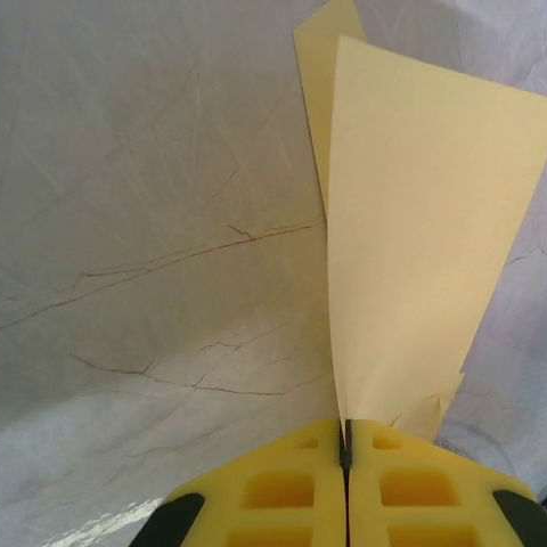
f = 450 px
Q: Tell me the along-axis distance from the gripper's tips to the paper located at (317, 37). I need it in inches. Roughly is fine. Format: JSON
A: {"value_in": 2}
